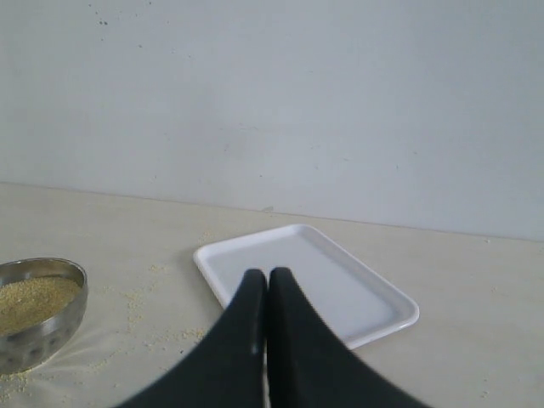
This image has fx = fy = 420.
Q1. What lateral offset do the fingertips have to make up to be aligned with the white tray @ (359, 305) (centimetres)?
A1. 10.8 cm right

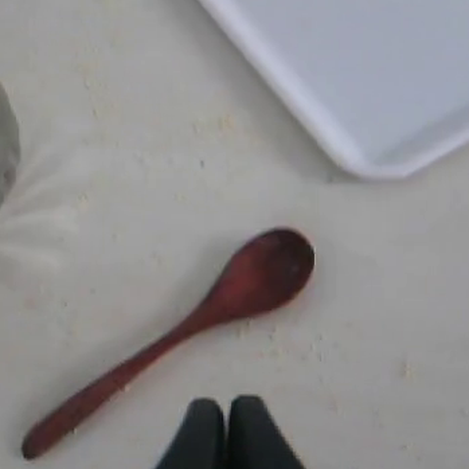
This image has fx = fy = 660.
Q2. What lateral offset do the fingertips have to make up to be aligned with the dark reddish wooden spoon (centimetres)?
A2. 2.5 cm right

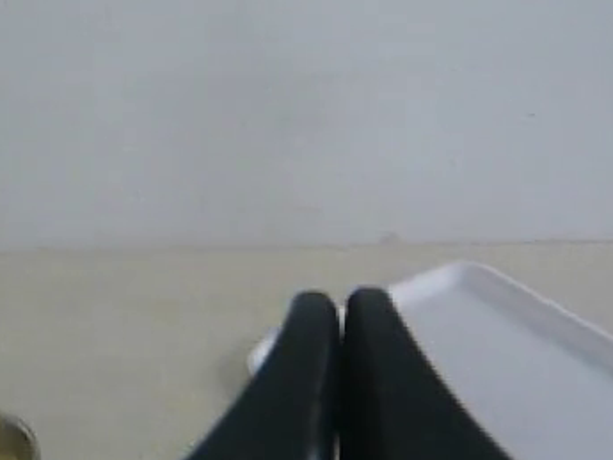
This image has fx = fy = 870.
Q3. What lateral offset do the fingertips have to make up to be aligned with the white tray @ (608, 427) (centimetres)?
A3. 14.6 cm right

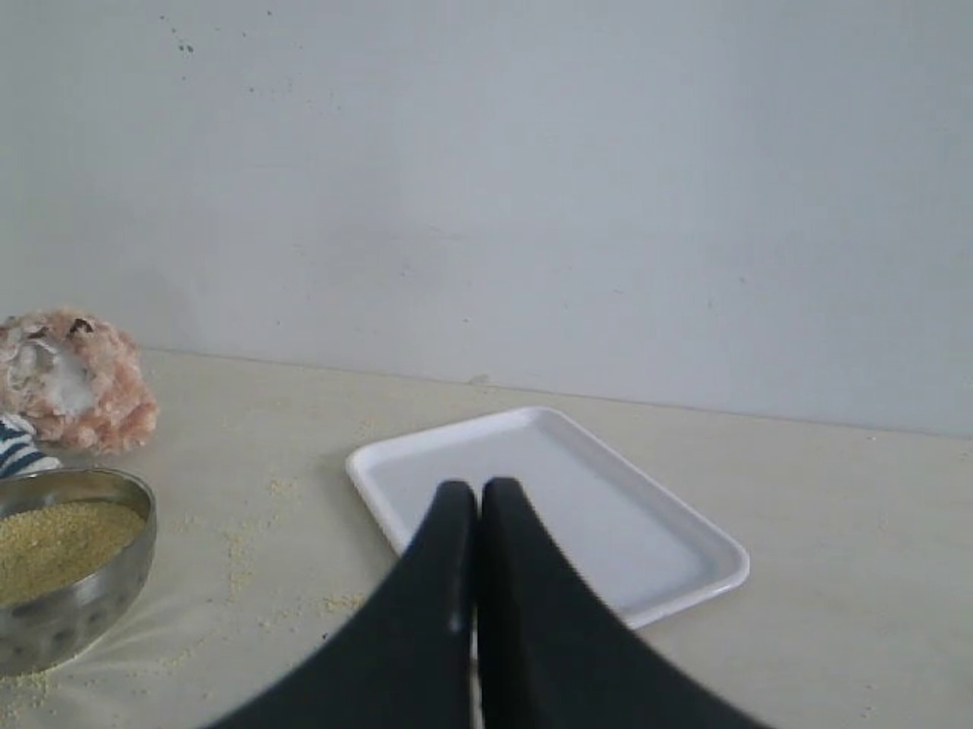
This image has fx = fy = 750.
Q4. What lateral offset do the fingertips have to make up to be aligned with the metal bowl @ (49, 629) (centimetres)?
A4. 20.8 cm left

